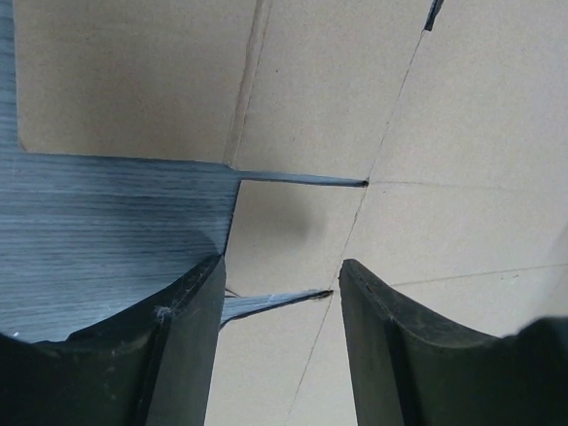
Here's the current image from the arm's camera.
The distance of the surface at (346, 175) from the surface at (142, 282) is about 9.0 cm.
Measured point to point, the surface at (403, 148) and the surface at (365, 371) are 9.9 cm apart.
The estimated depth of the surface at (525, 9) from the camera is 15.7 cm.
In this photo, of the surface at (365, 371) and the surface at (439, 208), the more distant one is the surface at (439, 208).
